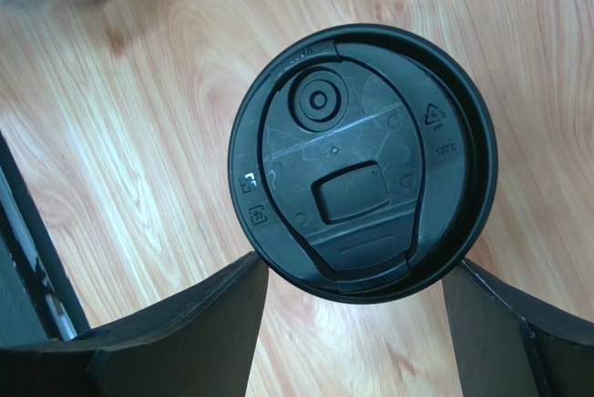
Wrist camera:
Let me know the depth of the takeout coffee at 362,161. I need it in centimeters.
I'd estimate 11.4 centimeters.

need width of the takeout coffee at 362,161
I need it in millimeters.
I'd put it at 81 millimeters.

